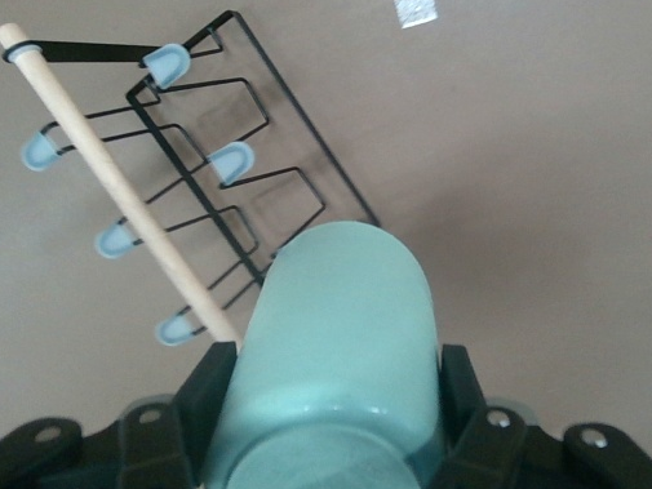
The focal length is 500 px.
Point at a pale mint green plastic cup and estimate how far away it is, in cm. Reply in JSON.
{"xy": [333, 409], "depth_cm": 10.7}
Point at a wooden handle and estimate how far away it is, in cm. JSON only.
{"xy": [31, 63], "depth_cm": 26.9}
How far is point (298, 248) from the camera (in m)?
0.177
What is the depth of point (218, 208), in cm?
47.2
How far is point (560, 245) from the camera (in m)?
0.428
